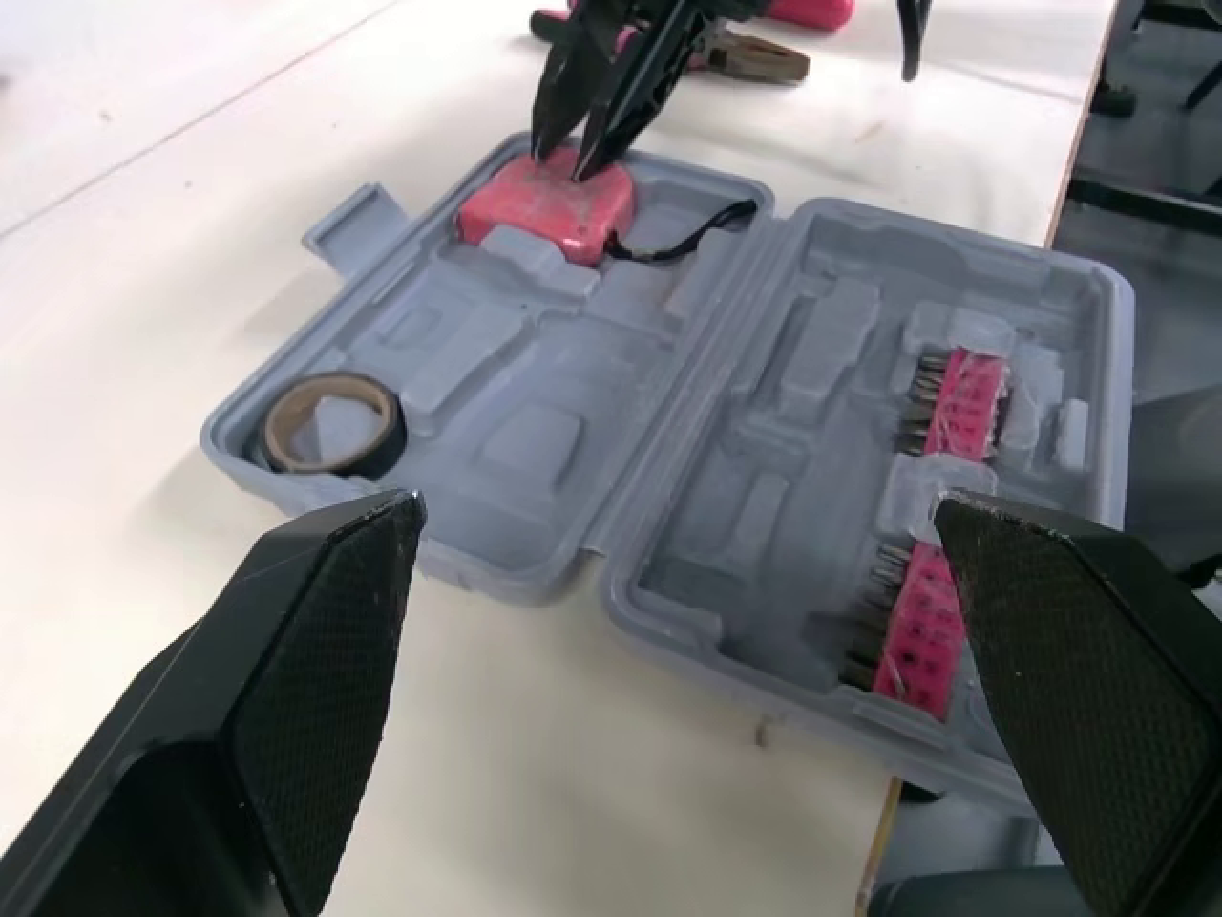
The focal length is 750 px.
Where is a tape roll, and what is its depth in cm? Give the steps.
Position in the image: (291, 411)
Opposite edges: (265, 419), (406, 428)
Size in the image = sqrt((406 - 265)^2 + (428 - 419)^2) = 141 px
Actual size ≈ 4.5 cm
Distance from the camera = focal length * actual size / size in the image = 750 * 4.5 / 141 = 23.9 cm
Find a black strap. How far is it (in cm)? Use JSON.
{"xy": [745, 209], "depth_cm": 29.3}
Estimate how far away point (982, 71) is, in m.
0.396
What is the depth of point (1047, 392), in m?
0.237
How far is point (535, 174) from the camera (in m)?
0.303
